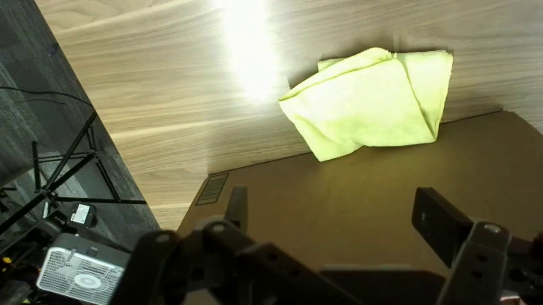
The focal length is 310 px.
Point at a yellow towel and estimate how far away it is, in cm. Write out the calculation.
Position in the image: (368, 103)
Edges: (286, 115), (447, 87)
Apparent span = √((447 − 286)² + (115 − 87)²) = 163 px
Real span ≈ 20.5 cm
Depth = focal length × real span / apparent span = 310 × 20.5 / 163 = 39.0 cm
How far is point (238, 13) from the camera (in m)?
0.401
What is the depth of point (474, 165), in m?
0.344
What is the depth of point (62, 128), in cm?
149.5
